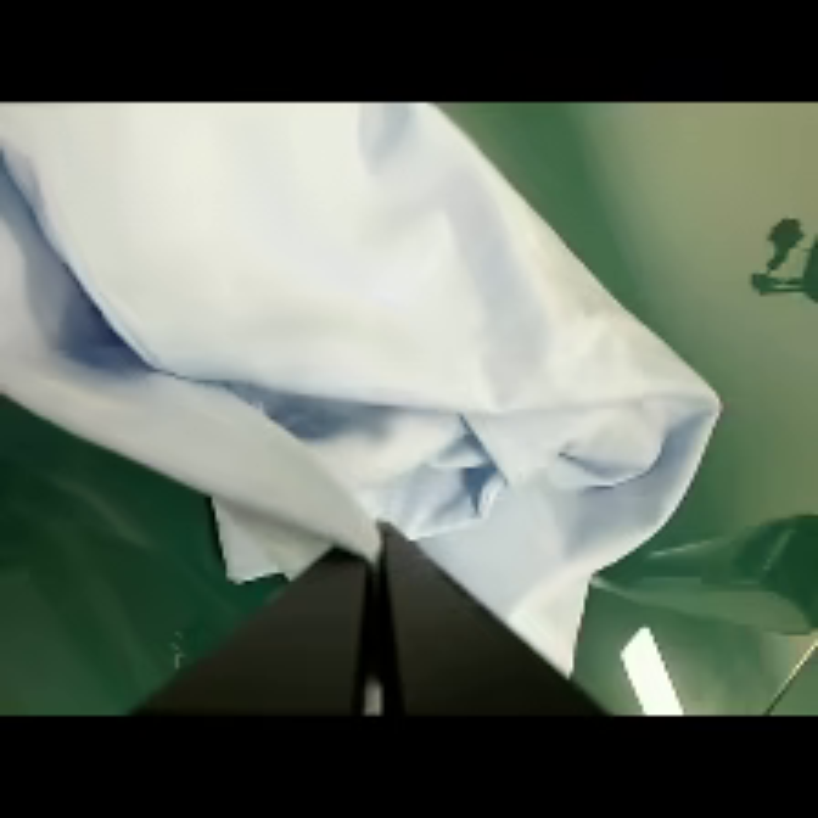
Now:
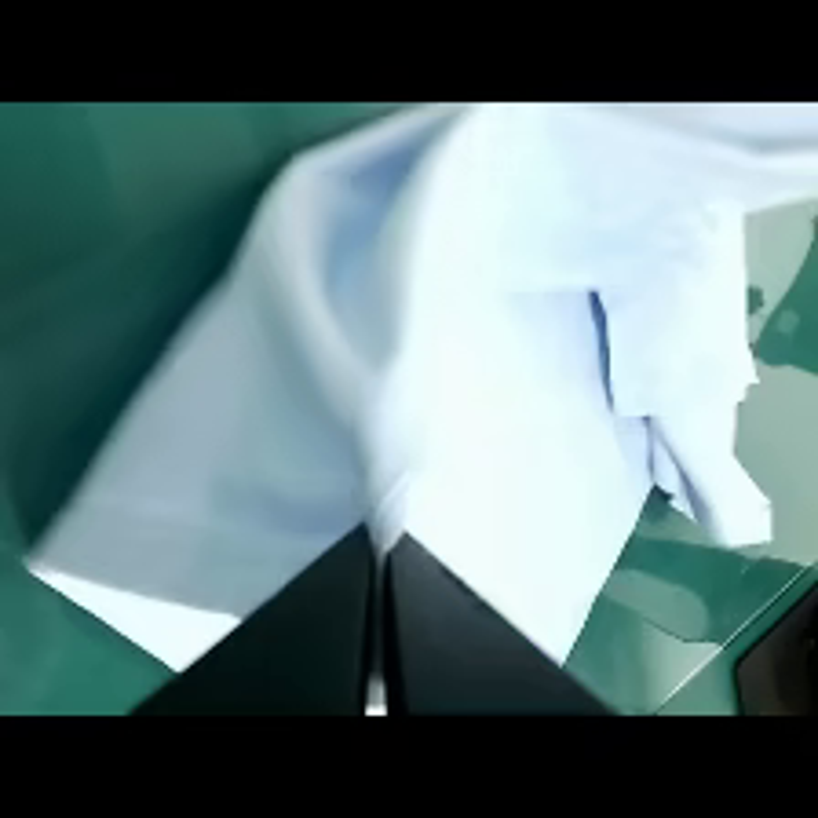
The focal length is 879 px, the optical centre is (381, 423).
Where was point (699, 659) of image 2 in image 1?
[795, 645]
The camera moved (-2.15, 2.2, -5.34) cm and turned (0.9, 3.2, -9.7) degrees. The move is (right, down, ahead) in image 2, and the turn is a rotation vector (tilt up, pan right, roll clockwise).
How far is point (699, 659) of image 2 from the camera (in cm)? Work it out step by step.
Match in image 1: (795, 645)
Lens distortion: small
Corrected for the turn = (795, 645) rotated by (-0.9, -3.2, 9.7) degrees = (695, 716)
Parallax in y = 716 - 659 = 57 px
Pixels from centre = 716 - 423 = 293 px
Depth = (focal length × move down - pixels from centre × move ahead) / parallax = (879 × 2.2 - 293 × (-5.34)) / 57 = (1933.8 - (-1564.62)) / 57 = 3498.42 / 57 = 61.4 cm
